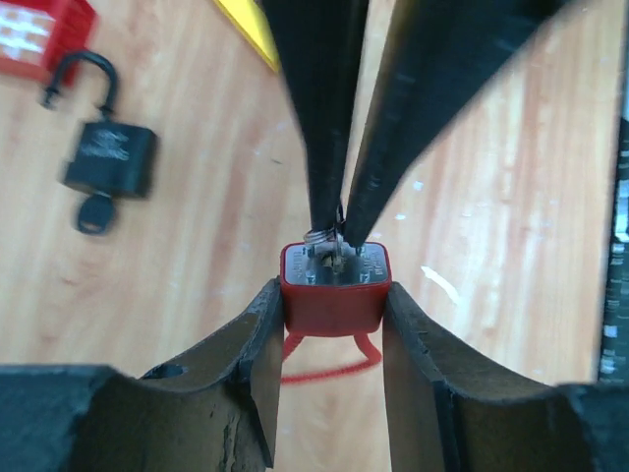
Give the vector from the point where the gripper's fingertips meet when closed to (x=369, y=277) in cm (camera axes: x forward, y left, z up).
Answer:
(-2.2, -0.8, 0.6)

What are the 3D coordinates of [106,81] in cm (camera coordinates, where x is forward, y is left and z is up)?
(33.3, 15.8, 11.8)

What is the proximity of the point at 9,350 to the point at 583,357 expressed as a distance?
396 mm

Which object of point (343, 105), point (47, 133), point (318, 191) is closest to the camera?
point (343, 105)

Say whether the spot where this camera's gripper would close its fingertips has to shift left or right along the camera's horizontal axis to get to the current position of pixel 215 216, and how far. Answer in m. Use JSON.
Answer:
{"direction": "left", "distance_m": 0.078}

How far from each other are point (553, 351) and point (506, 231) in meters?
0.09

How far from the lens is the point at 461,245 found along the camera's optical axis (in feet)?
0.96

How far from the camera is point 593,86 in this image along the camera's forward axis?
30.5 centimetres

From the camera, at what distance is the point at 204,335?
11.70 inches

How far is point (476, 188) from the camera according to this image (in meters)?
0.30

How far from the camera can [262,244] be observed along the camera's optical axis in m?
0.30

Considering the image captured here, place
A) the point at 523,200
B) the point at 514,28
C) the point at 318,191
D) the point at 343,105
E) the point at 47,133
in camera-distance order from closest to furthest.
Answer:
the point at 514,28 → the point at 343,105 → the point at 318,191 → the point at 523,200 → the point at 47,133

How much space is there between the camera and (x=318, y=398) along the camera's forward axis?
0.28 meters

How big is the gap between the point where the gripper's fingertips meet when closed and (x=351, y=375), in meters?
0.16

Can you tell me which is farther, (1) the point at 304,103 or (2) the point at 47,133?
(2) the point at 47,133

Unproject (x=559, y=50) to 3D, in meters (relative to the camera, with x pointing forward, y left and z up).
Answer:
(0.312, -0.187, 0.141)

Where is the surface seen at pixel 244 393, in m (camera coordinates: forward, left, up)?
(0.073, 0.012, -0.027)

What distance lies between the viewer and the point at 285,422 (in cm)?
28.4

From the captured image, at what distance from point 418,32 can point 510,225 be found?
26.3cm

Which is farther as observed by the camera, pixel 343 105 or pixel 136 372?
pixel 136 372

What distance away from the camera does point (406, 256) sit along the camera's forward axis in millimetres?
295

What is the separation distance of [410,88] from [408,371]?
0.189 ft

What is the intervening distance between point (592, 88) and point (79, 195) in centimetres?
38.8

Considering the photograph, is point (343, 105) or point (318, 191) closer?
point (343, 105)

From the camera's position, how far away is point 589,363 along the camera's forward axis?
0.902ft

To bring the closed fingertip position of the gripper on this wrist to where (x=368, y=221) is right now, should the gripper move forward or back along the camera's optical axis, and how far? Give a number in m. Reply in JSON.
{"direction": "back", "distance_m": 0.040}

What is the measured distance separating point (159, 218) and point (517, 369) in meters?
0.27
